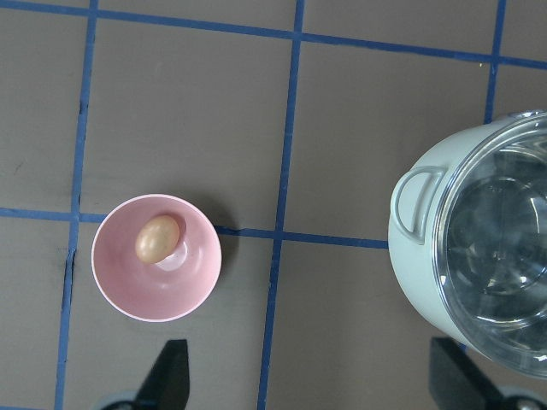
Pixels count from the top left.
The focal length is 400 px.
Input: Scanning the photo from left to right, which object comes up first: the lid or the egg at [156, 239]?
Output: the egg
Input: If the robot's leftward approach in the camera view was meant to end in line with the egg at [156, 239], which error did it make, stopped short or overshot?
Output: stopped short
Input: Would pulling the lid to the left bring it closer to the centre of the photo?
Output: yes
